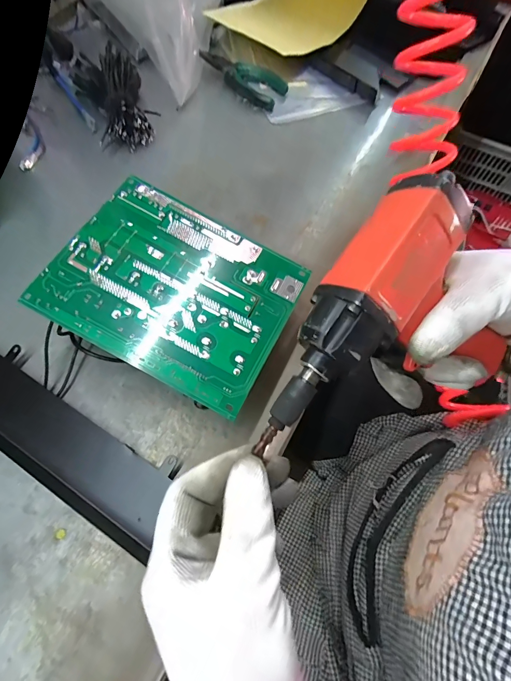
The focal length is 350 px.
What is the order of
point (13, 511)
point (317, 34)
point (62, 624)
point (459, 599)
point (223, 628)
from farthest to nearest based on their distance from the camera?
point (317, 34), point (13, 511), point (62, 624), point (459, 599), point (223, 628)

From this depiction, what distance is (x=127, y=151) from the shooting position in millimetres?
447

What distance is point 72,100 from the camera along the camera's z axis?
471 mm

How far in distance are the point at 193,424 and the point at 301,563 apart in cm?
20.9

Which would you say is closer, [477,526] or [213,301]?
[477,526]

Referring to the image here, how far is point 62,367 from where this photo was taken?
33.3 centimetres

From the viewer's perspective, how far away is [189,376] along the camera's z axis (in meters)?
0.275

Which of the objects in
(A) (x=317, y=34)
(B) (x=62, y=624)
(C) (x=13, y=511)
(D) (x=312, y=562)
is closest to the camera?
(B) (x=62, y=624)

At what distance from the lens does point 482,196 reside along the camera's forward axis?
3.284 ft

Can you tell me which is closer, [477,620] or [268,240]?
[477,620]

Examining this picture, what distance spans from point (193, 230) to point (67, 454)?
0.223 metres

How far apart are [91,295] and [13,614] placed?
0.803 ft

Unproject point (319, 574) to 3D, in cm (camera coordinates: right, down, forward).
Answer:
(6.9, 25.1, 37.7)

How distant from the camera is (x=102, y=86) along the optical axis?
1.453ft

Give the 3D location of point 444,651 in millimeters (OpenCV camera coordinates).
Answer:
(92, 151, 171)

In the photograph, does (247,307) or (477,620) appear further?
(247,307)

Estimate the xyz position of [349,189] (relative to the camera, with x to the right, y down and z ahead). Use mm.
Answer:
(120, -193, 450)

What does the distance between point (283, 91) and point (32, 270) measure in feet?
1.347

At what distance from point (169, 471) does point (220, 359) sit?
104 millimetres

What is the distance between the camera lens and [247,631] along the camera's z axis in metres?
0.146

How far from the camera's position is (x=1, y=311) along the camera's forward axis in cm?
35.7

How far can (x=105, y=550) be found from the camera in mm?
281

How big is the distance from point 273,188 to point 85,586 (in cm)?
42.7
